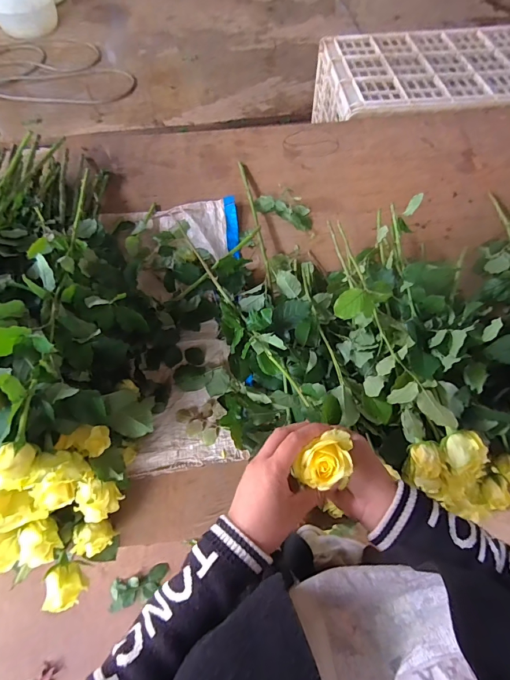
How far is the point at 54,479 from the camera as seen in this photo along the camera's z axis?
39.0 centimetres

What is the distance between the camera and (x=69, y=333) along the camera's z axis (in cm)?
50.6

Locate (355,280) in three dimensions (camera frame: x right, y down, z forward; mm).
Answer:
(179, -106, 669)

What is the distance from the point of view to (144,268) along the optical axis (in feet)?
2.475

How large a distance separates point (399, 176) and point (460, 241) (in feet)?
0.718

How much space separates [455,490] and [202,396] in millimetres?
393

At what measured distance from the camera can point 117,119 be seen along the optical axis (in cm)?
228.0

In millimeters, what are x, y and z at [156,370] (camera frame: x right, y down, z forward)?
(-173, 54, 663)

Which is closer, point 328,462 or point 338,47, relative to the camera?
point 328,462

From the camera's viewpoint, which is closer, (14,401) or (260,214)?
(14,401)

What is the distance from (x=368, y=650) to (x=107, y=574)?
46.61 inches

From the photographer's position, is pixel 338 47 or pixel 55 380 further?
pixel 338 47

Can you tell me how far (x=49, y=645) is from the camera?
1.123 metres

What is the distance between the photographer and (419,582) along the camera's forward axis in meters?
0.310

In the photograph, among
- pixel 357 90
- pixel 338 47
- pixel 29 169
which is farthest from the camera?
pixel 338 47

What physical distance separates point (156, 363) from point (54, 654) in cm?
107.7

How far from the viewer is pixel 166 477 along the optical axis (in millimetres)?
588

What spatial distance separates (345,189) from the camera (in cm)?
86.6

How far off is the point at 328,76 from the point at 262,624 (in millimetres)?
1547

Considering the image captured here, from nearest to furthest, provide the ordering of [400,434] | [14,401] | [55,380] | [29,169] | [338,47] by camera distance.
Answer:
[14,401], [55,380], [400,434], [29,169], [338,47]

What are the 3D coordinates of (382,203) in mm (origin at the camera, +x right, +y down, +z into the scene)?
(283, -302, 838)

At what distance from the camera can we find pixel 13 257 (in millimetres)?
567

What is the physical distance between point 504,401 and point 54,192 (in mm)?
877
